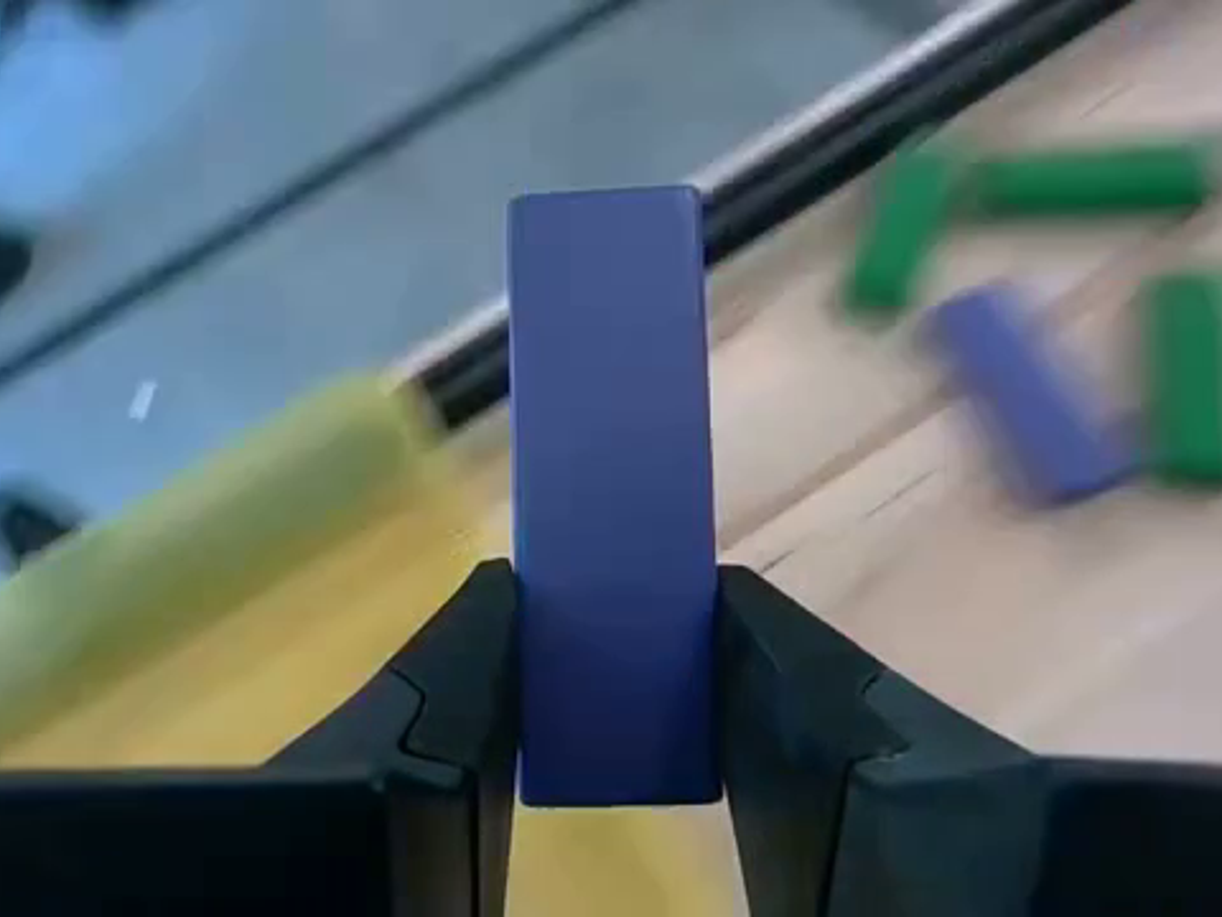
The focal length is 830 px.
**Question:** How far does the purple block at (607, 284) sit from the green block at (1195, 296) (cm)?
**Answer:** 25.6 cm

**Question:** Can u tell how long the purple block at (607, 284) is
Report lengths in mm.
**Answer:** 72 mm

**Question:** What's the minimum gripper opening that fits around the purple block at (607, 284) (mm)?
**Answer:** 23 mm

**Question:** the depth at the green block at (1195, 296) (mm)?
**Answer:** 258 mm

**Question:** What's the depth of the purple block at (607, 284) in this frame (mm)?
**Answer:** 100 mm

